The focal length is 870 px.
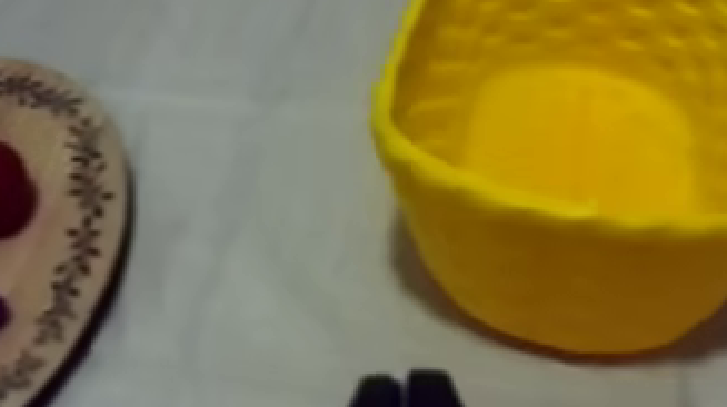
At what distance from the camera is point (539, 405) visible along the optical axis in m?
0.361

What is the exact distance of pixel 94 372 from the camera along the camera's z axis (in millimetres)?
381

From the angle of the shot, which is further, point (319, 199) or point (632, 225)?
point (319, 199)

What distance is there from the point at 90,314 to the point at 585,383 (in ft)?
0.746

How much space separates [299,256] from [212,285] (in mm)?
45

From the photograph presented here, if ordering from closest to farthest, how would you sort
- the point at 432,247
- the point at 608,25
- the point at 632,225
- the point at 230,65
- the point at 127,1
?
the point at 632,225
the point at 432,247
the point at 608,25
the point at 230,65
the point at 127,1

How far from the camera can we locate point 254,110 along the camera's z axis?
0.492m

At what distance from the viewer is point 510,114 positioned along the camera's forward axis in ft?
1.561

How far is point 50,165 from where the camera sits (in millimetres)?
458

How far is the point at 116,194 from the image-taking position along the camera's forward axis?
1.423 ft

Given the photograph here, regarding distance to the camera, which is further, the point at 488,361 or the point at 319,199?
the point at 319,199

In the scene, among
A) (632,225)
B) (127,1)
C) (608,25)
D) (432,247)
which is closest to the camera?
(632,225)

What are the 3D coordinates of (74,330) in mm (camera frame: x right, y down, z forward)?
(-134, 58, 380)

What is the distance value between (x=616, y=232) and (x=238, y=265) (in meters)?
0.198

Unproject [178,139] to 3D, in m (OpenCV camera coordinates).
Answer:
(-0.104, -0.036, 0.479)

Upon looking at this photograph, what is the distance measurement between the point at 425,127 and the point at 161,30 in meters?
0.224

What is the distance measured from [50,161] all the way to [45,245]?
0.060m

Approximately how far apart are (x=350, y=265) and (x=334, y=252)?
0.012 meters

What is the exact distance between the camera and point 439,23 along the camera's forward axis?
0.418m

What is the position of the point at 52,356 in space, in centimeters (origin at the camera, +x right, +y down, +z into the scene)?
(-14.2, 6.9, 37.2)

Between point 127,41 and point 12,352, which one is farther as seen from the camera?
point 127,41

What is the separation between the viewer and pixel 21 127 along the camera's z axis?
48.1 centimetres

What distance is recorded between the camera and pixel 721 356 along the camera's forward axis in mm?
371
